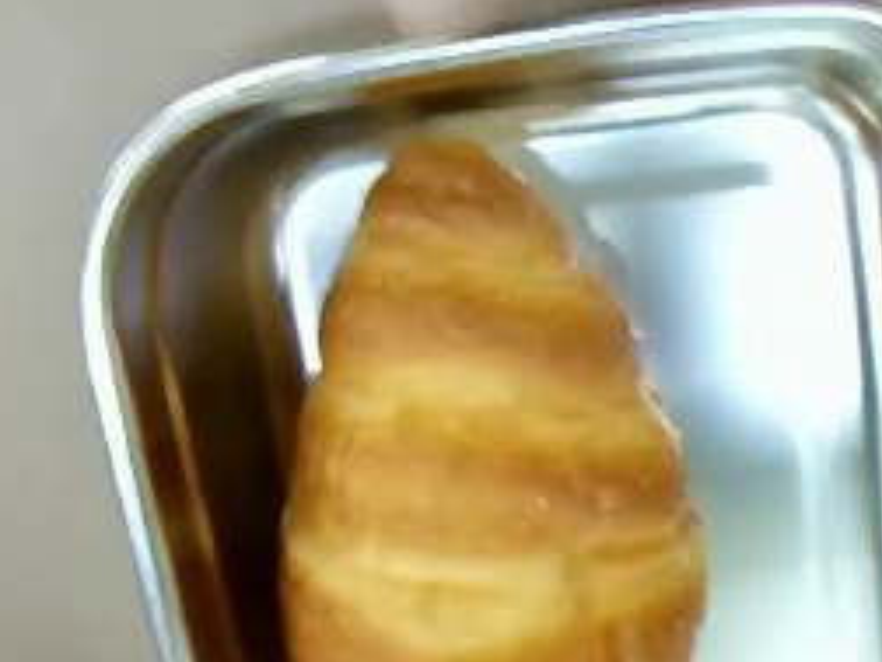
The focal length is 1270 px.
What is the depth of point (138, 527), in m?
0.173
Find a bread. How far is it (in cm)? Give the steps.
Location: (488, 516)
Edge pixels: (283, 523), (705, 587)
Size in the image = √((705 − 283)² + (587 − 523)²) = 427 px
True size ≈ 6.7 cm
Depth = focal length × true size / size in the image = 1270 × 6.7 / 427 = 19.9 cm
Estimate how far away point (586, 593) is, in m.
0.187
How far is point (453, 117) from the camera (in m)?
0.199
